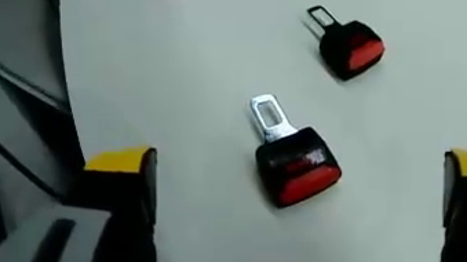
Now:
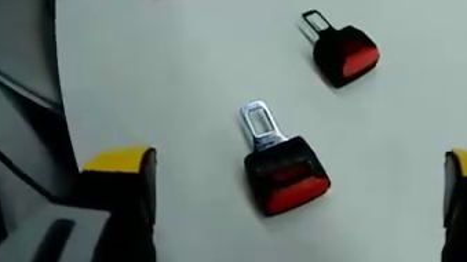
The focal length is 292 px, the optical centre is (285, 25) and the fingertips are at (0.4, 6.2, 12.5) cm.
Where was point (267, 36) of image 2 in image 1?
[273, 32]
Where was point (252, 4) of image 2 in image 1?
[257, 1]
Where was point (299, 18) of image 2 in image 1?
[304, 14]
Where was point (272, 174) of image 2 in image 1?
[284, 165]
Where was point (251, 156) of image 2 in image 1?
[262, 148]
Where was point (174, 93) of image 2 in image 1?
[180, 88]
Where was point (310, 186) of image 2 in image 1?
[321, 176]
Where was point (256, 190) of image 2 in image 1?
[268, 182]
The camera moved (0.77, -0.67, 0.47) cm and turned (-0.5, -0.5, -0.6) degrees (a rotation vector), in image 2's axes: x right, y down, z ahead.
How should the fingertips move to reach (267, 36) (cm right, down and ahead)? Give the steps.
Same point in image 1: (273, 32)
Lens distortion: small
Corrected for the turn = (273, 32) rotated by (0.5, 0.5, 0.6) degrees = (275, 29)
Parallax in x = 275 - 267 = 8 px, too small to triangulate
Depth ~ 29.4 cm
Right of the camera = (x - centre x) * depth / focal length = (267 - 285) * 29.4 / 292 = -1.8 cm
Down from the camera = (y - centre y) * depth / focal length = (36 - 25) * 29.4 / 292 = 1.1 cm
Offset = (right, down, depth) - fingertips = (-1.8, 1.1, 29.4) - (0.4, 6.2, 12.5) = (-2.2, -5.1, 16.9) cm
Would closing now pinch that exact spot? no
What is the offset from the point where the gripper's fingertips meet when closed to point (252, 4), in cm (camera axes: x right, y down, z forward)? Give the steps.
Same point in image 1: (257, 1)
Lens distortion: small
Corrected for the turn = (257, 1) rotated by (0.5, 0.5, 0.6) degrees = (260, -2)
Parallax in x = 260 - 252 = 8 px, too small to triangulate
Depth ~ 32.6 cm
Right of the camera = (x - centre x) * depth / focal length = (252 - 285) * 32.6 / 292 = -3.7 cm
Down from the camera = (y - centre y) * depth / focal length = (4 - 25) * 32.6 / 292 = -2.3 cm
Offset = (right, down, depth) - fingertips = (-3.7, -2.3, 32.6) - (0.4, 6.2, 12.5) = (-4.1, -8.5, 20.1) cm
Would closing now pinch that exact spot? no
